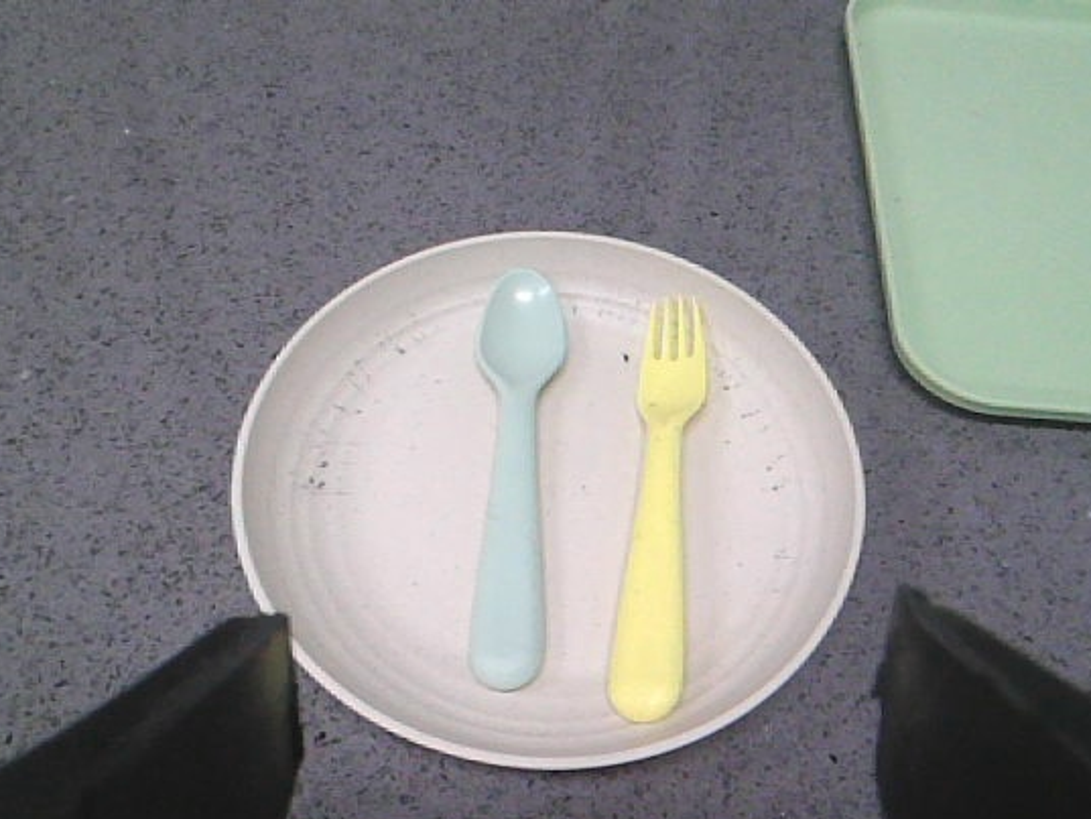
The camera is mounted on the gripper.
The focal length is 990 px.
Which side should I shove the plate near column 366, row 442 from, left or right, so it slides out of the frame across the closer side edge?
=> Right.
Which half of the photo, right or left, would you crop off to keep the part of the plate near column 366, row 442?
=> Right.
